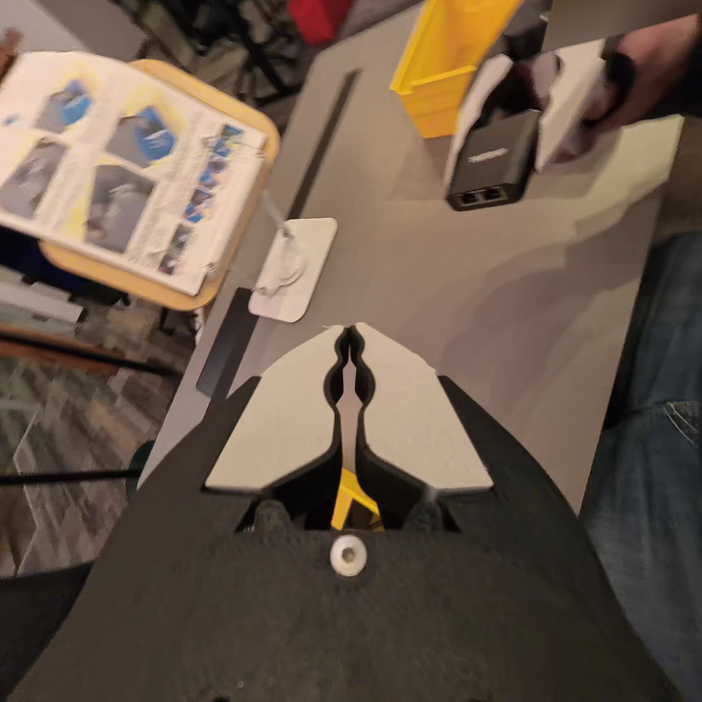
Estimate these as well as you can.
[request] I need to know: is point x=106, y=366 over 5000 mm from the camera? (Y/N)
[reply] N
[request] In this picture, how far from the camera is point x=443, y=442? I need it in mm. Leave out the unit.
[reply] 72
[request] Which one is farther, camera-wise: point x=332, y=153 or point x=419, y=50?
[reply] point x=332, y=153
